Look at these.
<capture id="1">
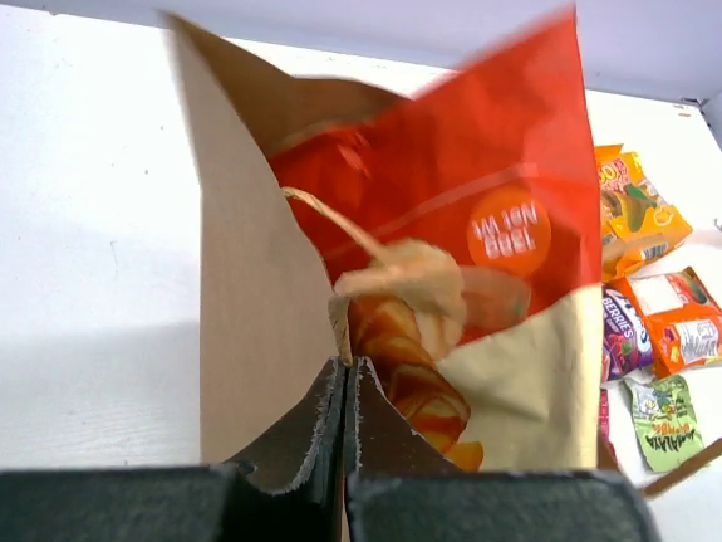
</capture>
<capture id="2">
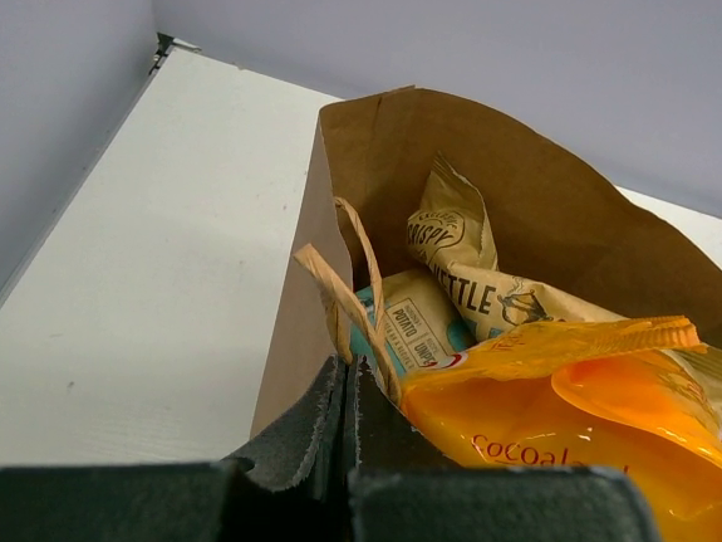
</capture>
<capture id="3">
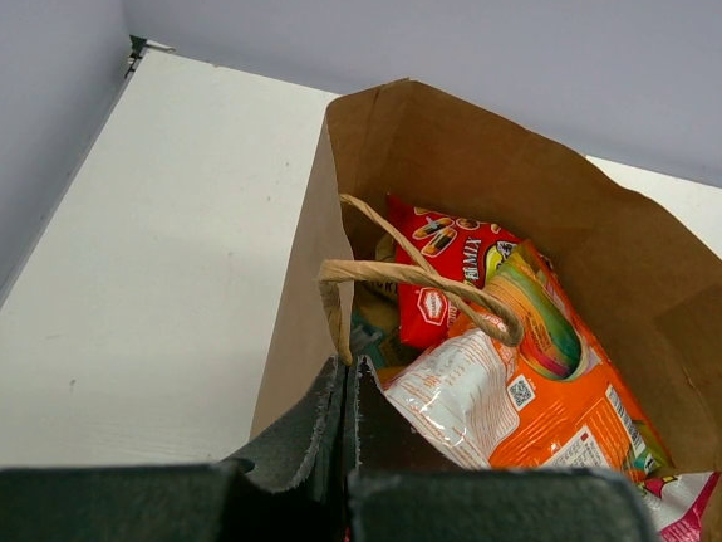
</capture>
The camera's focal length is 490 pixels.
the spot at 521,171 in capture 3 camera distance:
24.9 centimeters.
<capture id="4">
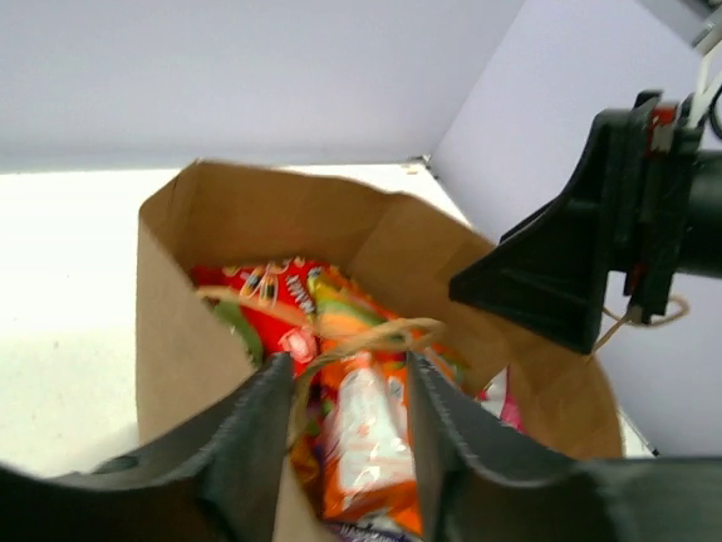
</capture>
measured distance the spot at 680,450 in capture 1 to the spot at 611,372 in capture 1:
12.8 centimeters.
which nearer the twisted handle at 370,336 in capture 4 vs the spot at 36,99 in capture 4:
The twisted handle at 370,336 in capture 4.
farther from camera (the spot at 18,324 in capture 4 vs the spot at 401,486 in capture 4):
The spot at 18,324 in capture 4.
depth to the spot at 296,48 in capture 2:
66.8 centimeters.
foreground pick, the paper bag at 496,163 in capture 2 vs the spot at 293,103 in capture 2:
The paper bag at 496,163 in capture 2.
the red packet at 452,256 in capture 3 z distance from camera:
25.0 centimeters.
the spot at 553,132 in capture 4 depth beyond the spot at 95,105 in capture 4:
21.1 centimeters.
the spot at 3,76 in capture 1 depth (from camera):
52.8 centimeters.
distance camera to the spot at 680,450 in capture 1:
51.8 centimeters.
